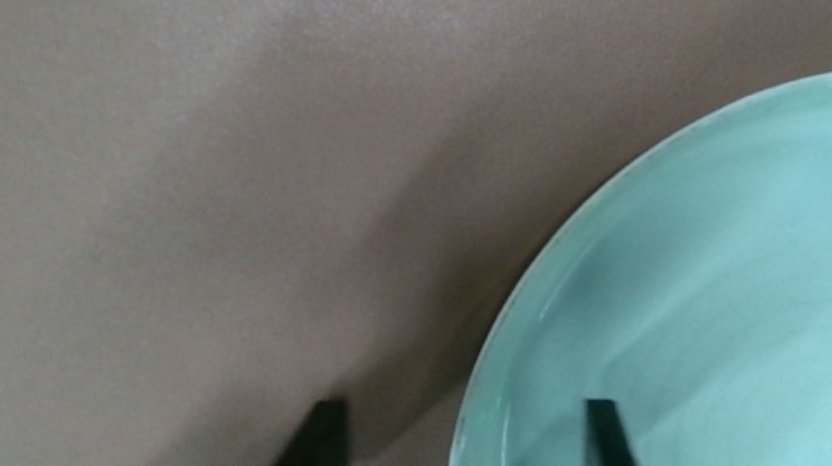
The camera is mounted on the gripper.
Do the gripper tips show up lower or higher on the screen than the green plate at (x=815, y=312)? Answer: lower
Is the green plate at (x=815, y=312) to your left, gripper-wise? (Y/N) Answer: N
